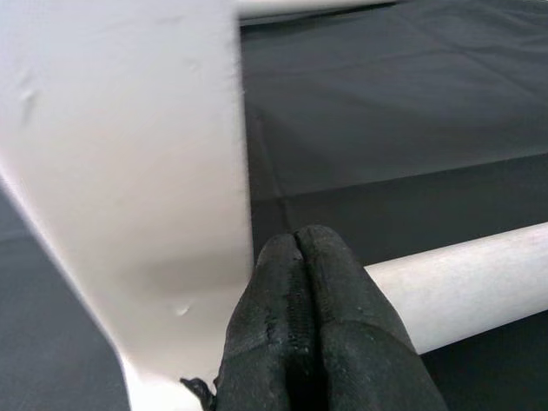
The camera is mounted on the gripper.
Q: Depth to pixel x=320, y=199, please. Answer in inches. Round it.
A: Maybe 10 inches.
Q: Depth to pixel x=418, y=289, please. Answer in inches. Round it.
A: Maybe 5 inches.
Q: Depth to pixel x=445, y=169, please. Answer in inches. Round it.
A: Maybe 11 inches.
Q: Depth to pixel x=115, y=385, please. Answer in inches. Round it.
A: Maybe 6 inches.
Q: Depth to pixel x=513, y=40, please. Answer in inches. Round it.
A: Maybe 19 inches.
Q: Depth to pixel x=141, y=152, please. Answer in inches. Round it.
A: Maybe 3 inches.
